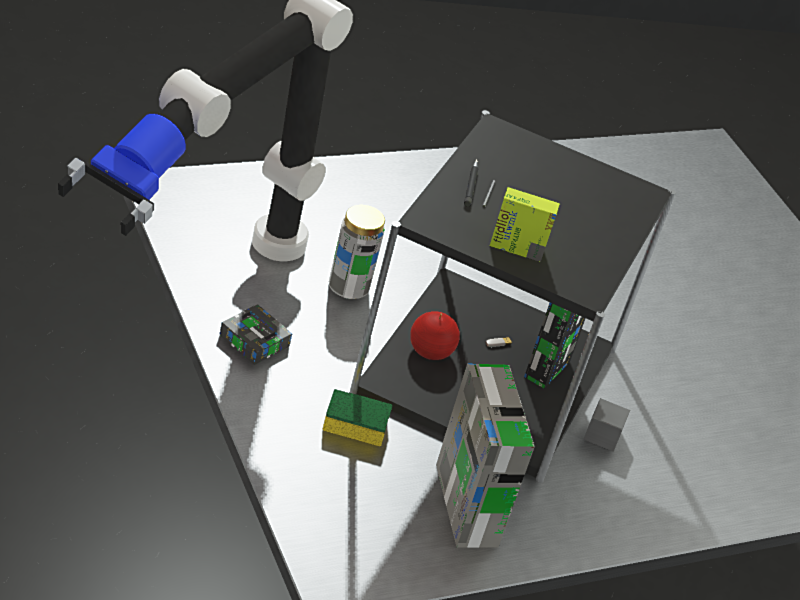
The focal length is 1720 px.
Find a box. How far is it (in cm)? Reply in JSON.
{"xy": [255, 334], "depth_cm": 261.7}
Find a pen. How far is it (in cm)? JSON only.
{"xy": [471, 185], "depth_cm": 248.1}
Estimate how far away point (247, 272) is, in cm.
276.6
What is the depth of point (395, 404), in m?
2.580
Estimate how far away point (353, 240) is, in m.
2.686
